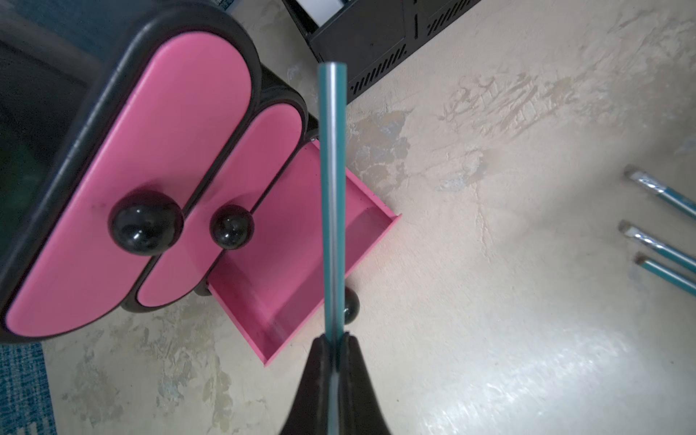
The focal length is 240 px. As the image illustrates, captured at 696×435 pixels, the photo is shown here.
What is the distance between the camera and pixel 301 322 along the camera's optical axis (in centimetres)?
24.0

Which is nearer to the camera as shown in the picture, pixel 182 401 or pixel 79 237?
pixel 79 237

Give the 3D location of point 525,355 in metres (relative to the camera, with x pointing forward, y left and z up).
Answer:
(0.186, -0.142, -0.102)

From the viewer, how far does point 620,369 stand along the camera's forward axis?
168mm

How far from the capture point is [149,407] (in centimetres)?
31.0

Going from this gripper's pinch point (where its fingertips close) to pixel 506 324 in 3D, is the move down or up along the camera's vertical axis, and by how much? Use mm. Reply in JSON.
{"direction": "down", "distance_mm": 32}

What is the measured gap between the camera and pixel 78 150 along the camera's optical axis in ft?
0.299

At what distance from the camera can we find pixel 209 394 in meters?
0.280

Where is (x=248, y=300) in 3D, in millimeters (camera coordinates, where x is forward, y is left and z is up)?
(250, 93, -84)

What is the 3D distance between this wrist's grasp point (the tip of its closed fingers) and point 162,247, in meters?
0.097

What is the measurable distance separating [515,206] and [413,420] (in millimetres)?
188

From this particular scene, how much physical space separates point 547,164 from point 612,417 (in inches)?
6.73

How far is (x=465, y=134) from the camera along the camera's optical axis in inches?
8.34

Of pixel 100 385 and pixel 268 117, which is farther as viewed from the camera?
pixel 100 385

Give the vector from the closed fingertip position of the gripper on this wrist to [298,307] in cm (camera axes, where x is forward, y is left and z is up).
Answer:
(14.6, 4.1, -3.7)

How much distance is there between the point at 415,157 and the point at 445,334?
147mm

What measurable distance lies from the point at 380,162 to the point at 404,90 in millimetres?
68

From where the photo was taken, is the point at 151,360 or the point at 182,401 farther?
the point at 151,360

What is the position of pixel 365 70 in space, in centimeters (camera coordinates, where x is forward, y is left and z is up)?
(22.0, -2.4, 12.1)

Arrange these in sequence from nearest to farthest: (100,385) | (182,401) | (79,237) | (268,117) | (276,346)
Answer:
(79,237), (268,117), (276,346), (182,401), (100,385)

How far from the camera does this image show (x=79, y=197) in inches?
3.87

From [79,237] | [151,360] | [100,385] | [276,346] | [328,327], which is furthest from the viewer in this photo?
[100,385]

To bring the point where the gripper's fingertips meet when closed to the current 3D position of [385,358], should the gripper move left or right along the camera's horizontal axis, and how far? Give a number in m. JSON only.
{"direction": "right", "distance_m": 0.041}

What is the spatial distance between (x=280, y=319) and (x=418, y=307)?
13.5 centimetres

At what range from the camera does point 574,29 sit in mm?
193

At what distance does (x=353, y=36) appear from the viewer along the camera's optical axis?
0.184m

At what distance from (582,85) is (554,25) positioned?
53 millimetres
